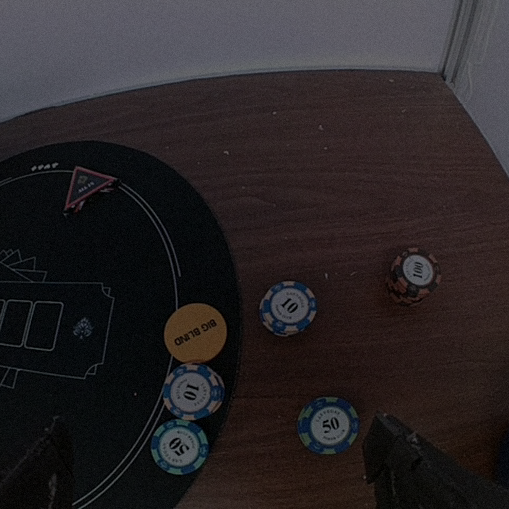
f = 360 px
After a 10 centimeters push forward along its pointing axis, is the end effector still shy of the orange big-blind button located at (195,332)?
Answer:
yep
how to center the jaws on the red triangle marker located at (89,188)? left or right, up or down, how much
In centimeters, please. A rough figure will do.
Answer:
left 13 and up 0
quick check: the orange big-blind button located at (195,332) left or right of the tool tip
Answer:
left
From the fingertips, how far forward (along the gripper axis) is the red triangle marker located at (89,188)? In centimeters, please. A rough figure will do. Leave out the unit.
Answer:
29
